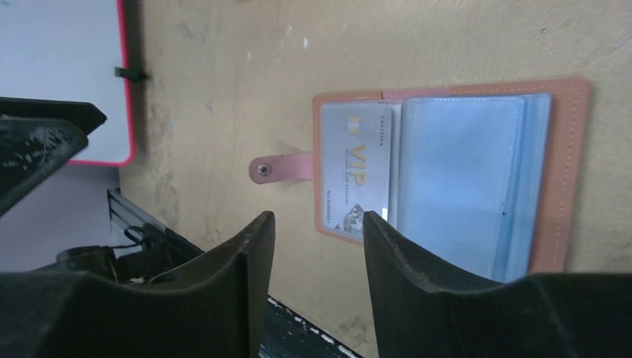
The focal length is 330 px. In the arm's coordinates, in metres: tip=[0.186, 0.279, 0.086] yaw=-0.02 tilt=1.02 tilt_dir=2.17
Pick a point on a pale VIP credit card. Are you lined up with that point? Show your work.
Pale VIP credit card: at (356, 123)
Where the gripper would land if lowered vertically: (401, 197)
Gap right in the image: about -0.034 m
Gap up in the image: about 0.047 m
Image right, in the arm's axes = (cos(yaw), sin(yaw)) = (cos(-0.02), sin(-0.02)) = (1.000, -0.020)
Image up, in the arm's axes = (-sin(yaw), cos(yaw)) = (0.020, 1.000)
Move = gap right * image right + gap up * image up = -0.034 * (1.000, -0.020) + 0.047 * (0.020, 1.000) = (-0.033, 0.048) m
Target = tip + move = (0.186, 0.279) + (-0.033, 0.048) = (0.153, 0.327) m
Length of the move = sqrt((-0.033)^2 + 0.048^2) = 0.058 m
Lined up (within 0.02 m)? 0.058 >= 0.02, so no
